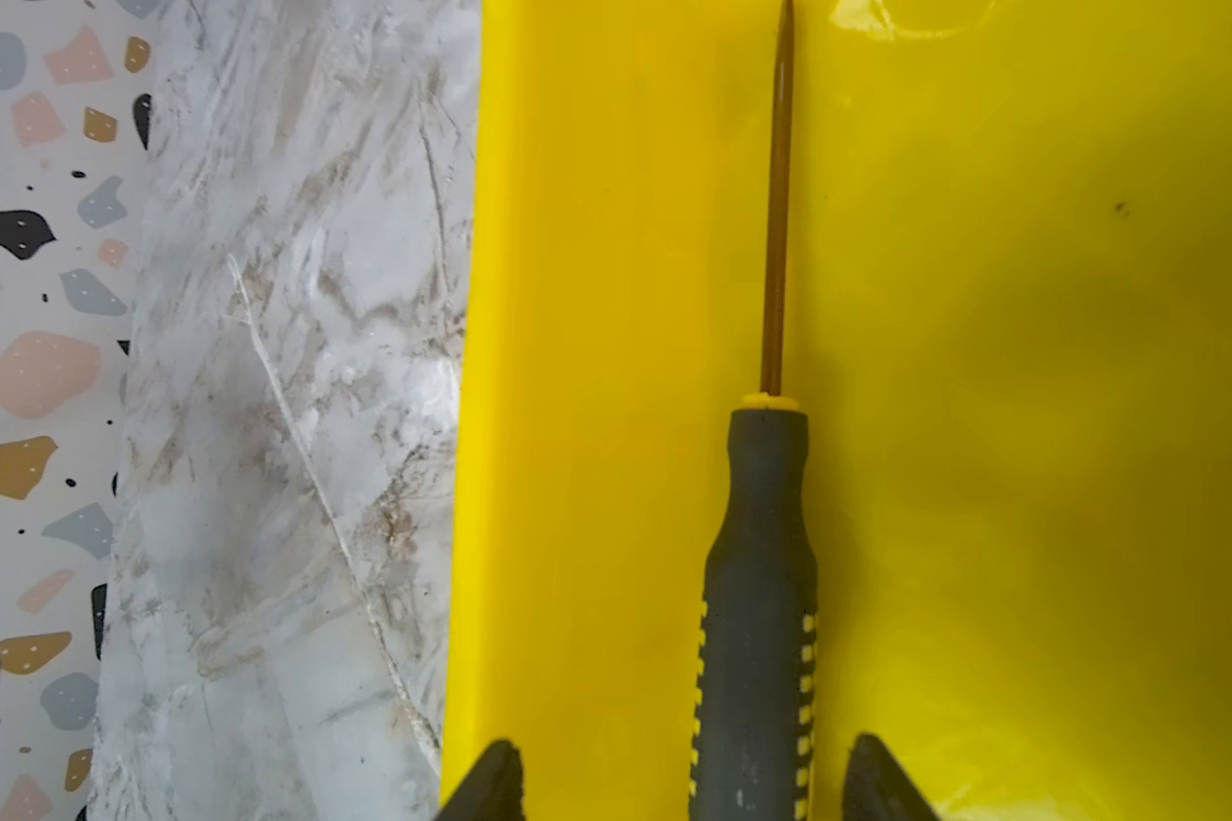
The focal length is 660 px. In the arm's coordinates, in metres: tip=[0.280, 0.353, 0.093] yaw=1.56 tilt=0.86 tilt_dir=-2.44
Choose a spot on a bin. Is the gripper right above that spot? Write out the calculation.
Bin: pixel (1184, 323)
Going straight down, the gripper lands at: (811, 697)
Error right in the image ≈ 0.064 m
Error up in the image ≈ 0.066 m
Image right, in the arm's axes = (cos(yaw), sin(yaw)) = (cos(1.56), sin(1.56)) = (0.011, 1.000)
Image up, in the arm's axes = (-sin(yaw), cos(yaw)) = (-1.000, 0.011)
Move = error right × image right + error up × image up = 0.064 × (0.011, 1.000) + 0.066 × (-1.000, 0.011) = (-0.065, 0.065) m
New position = tip + move = (0.280, 0.353) + (-0.065, 0.065) = (0.215, 0.418) m
Distance to move = √((-0.065)² + 0.065²) = 0.092 m
Lined up (within 0.02 m)? 0.092 ≥ 0.02, so no
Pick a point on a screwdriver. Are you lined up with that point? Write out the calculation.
Screwdriver: pixel (756, 627)
Going straight down, the gripper lands at: (811, 697)
Error right in the image ≈ -0.007 m
Error up in the image ≈ 0.013 m
Image right, in the arm's axes = (cos(yaw), sin(yaw)) = (cos(1.56), sin(1.56)) = (0.011, 1.000)
Image up, in the arm's axes = (-sin(yaw), cos(yaw)) = (-1.000, 0.011)
Move = error right × image right + error up × image up = -0.007 × (0.011, 1.000) + 0.013 × (-1.000, 0.011) = (-0.013, -0.007) m
New position = tip + move = (0.280, 0.353) + (-0.013, -0.007) = (0.267, 0.346) m
Distance to move = √((-0.013)² + (-0.007)²) = 0.015 m
Lined up (within 0.02 m)? 0.015 < 0.02, so yes
